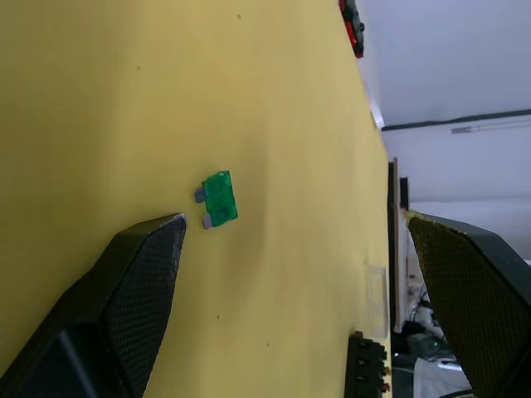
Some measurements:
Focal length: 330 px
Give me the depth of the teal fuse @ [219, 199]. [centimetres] The teal fuse @ [219, 199] sits 11.8 cm from the camera.
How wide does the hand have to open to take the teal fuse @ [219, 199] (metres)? The breadth of the teal fuse @ [219, 199] is about 0.014 m.
